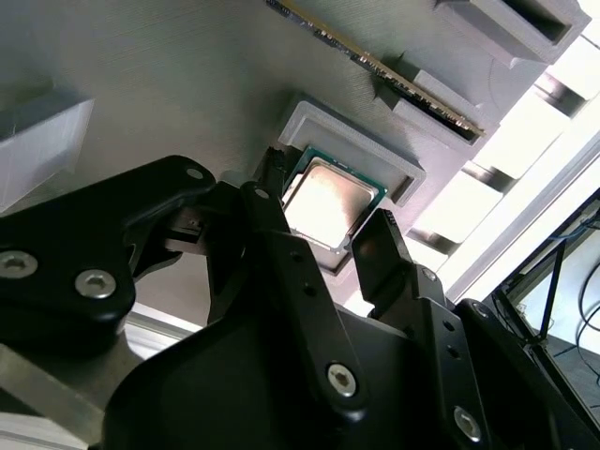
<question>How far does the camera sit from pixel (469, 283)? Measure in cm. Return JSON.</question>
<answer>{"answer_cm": 20.0}</answer>
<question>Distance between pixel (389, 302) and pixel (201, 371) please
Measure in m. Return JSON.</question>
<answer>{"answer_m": 0.071}</answer>
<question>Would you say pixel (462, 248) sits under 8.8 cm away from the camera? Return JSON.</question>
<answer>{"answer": false}</answer>
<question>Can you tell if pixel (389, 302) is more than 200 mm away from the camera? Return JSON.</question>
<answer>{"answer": false}</answer>
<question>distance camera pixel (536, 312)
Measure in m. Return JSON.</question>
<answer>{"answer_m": 1.201}</answer>
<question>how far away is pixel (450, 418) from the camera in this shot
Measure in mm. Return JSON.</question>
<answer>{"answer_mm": 65}</answer>
